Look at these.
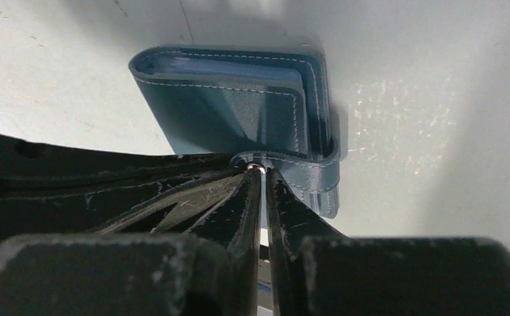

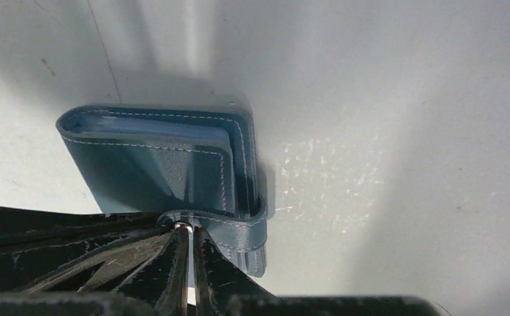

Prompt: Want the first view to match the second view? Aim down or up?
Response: Up.

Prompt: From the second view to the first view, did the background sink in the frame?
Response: No.

